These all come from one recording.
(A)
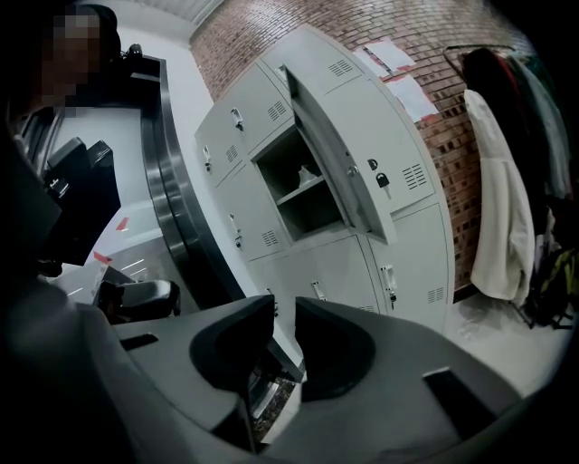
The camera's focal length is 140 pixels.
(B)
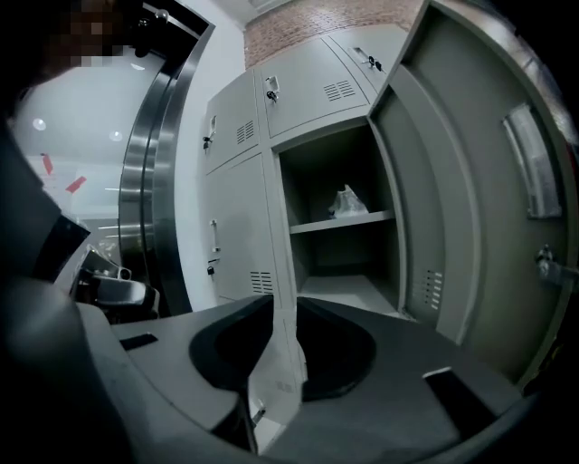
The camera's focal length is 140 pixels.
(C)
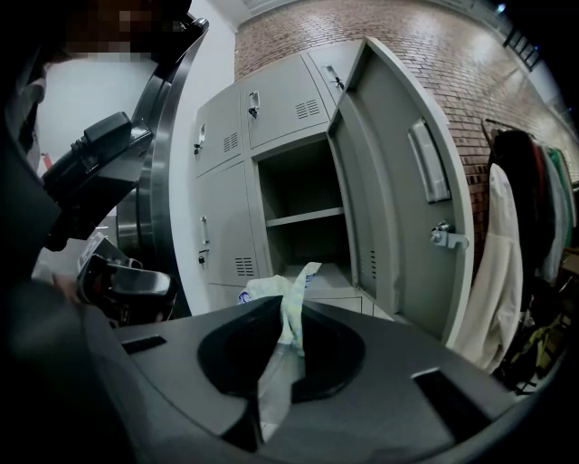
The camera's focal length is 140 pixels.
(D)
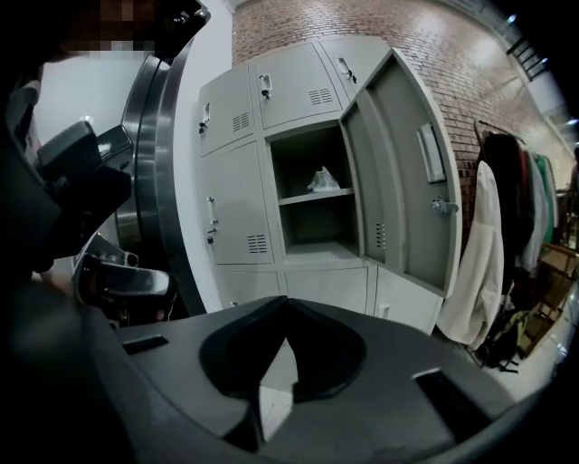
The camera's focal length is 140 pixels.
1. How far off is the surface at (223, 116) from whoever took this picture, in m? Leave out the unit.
0.432
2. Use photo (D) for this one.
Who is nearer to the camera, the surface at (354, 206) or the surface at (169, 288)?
surface at (169, 288)
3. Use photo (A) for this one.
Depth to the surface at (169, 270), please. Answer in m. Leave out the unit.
0.607
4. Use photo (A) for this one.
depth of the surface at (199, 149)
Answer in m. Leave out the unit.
0.707
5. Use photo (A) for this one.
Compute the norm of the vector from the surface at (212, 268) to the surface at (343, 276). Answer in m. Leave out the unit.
0.615
